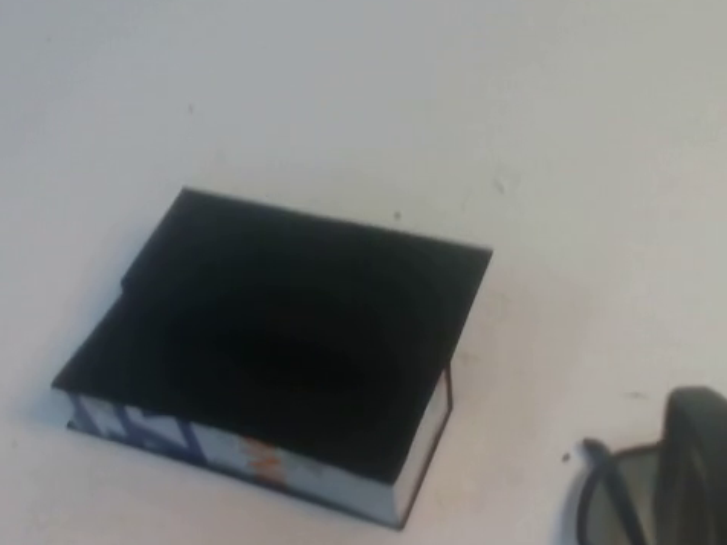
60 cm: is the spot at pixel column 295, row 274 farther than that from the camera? no
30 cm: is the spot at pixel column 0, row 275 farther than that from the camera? yes
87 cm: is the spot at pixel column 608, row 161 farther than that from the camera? no
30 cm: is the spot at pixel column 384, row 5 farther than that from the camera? yes
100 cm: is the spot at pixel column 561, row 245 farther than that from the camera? no
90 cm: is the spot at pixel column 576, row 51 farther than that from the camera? no
